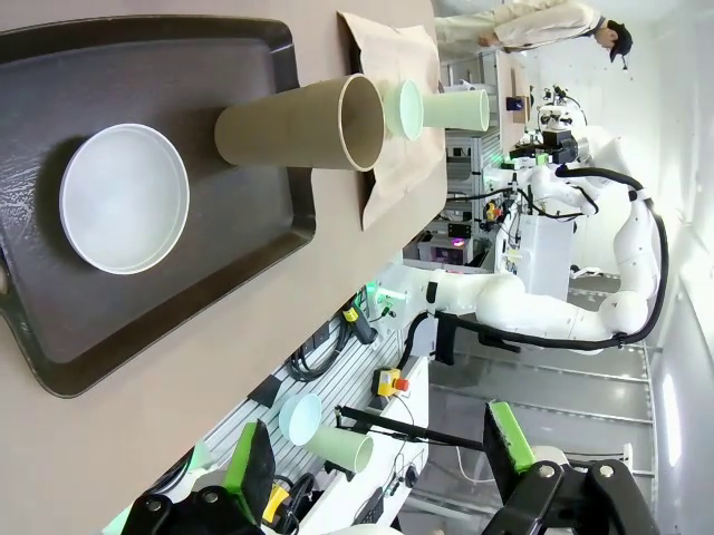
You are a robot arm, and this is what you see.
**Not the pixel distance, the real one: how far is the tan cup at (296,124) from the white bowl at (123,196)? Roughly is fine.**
7 inches or so.

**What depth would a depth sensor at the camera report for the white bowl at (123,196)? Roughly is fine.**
The camera is 13 inches from the white bowl at (123,196).

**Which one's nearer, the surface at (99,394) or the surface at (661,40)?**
Going with the surface at (99,394).

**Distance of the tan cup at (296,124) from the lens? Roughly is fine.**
14 inches, roughly.

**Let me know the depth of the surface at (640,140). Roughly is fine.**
151 inches, roughly.

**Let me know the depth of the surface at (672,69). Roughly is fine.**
125 inches, roughly.

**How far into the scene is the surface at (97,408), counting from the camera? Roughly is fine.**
I'd estimate 13 inches.

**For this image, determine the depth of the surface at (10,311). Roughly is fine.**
Maybe 9 inches.

